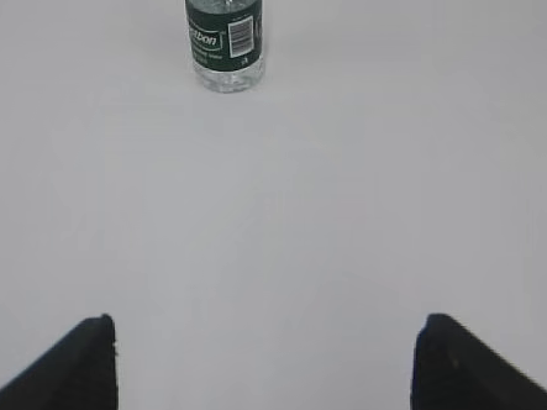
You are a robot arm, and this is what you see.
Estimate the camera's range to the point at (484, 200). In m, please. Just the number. 0.431
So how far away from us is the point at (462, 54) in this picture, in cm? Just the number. 52.9
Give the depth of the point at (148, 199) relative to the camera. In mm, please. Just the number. 432
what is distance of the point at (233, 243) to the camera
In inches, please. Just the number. 16.1
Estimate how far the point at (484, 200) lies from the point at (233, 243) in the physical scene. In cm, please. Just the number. 17.9
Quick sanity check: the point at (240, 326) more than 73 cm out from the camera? no
